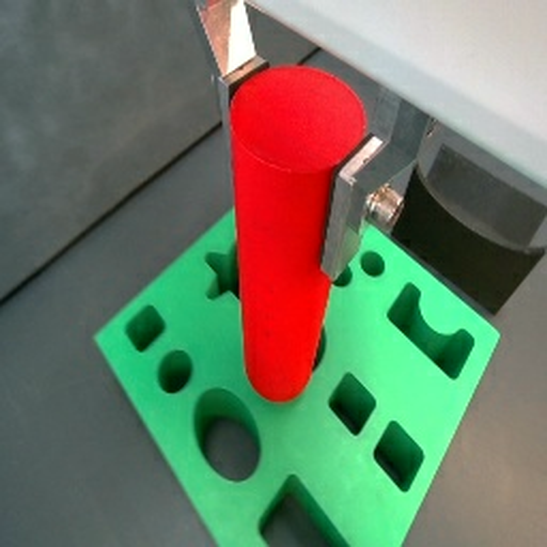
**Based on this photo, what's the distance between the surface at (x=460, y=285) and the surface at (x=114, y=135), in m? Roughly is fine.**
0.40 meters.

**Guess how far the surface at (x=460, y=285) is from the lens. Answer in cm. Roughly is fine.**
34 centimeters.

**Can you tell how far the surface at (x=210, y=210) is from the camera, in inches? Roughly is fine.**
15 inches.

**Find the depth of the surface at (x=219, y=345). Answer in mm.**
257 millimeters.

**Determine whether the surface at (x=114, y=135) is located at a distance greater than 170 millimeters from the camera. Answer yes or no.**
Yes.

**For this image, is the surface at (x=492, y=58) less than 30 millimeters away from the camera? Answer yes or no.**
No.

